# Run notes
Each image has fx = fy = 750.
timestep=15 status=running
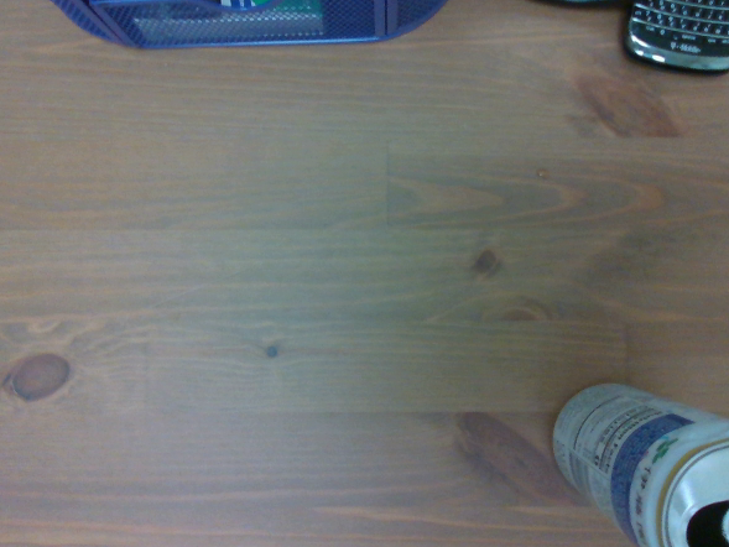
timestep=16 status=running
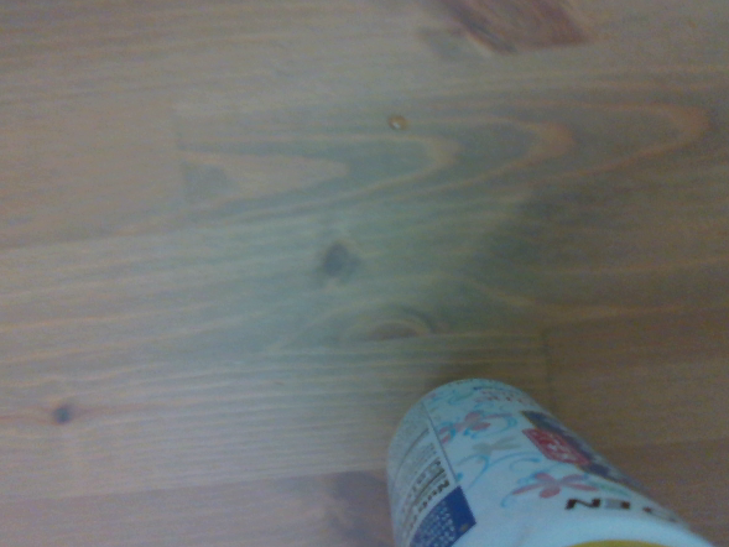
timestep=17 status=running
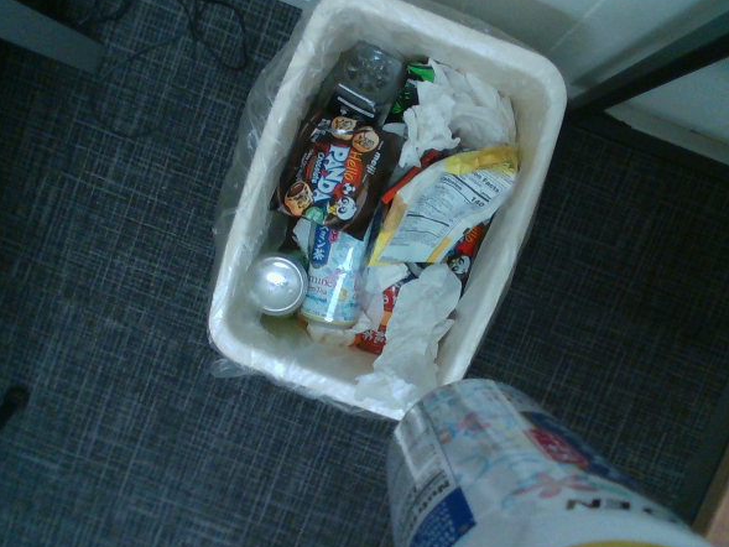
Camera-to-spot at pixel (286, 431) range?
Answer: 0.963 m
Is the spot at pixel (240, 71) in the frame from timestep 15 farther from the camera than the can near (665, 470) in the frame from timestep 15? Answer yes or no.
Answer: Yes
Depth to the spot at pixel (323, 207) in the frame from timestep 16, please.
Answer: 0.258 m
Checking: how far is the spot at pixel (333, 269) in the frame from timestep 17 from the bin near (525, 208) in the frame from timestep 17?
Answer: 0.180 m
